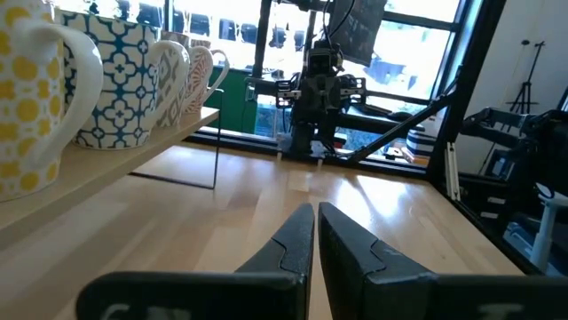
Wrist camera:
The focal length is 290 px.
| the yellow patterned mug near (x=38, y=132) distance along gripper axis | 6 centimetres |
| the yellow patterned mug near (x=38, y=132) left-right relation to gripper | left |
